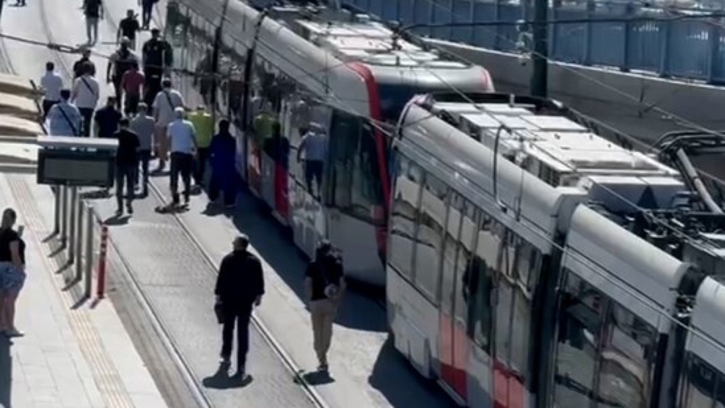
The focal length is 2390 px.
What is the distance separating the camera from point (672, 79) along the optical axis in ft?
107

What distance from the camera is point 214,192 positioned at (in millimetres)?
32035

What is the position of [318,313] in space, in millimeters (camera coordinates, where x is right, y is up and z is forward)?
(-406, -1020, 22242)

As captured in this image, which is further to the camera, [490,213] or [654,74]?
[654,74]

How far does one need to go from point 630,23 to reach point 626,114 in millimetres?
1531

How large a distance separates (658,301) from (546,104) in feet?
24.4

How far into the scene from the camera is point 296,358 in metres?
23.6

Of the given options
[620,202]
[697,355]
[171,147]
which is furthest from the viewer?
[171,147]

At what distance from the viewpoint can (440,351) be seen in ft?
69.1

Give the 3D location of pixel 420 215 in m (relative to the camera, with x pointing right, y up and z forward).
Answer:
(0.53, -0.11, 21.92)

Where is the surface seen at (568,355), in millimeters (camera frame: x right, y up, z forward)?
(1479, -1090, 17194)

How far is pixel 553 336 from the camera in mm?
17582

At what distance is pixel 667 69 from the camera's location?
32865mm

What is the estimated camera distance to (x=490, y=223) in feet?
63.8

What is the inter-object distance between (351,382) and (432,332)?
158cm

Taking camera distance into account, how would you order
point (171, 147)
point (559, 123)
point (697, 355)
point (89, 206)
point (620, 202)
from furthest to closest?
point (171, 147) → point (89, 206) → point (559, 123) → point (620, 202) → point (697, 355)

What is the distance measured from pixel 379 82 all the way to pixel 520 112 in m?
4.17

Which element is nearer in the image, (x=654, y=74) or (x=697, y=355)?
(x=697, y=355)

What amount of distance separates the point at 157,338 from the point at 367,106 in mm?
3632

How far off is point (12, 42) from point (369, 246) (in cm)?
2687

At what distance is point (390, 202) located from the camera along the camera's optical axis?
24.3 meters

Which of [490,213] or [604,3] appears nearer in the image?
[490,213]

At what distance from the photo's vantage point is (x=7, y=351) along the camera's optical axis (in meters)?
22.8
